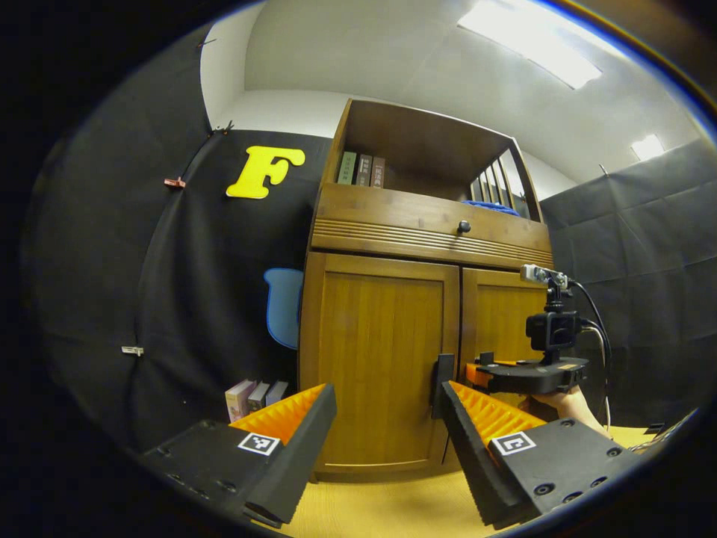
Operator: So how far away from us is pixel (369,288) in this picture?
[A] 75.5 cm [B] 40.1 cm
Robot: B
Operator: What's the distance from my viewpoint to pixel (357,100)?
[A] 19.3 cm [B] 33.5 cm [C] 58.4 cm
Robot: C
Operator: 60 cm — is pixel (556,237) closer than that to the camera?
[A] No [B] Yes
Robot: A
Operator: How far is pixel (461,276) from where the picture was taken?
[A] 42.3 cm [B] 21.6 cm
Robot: A
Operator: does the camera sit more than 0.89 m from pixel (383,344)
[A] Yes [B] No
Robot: B
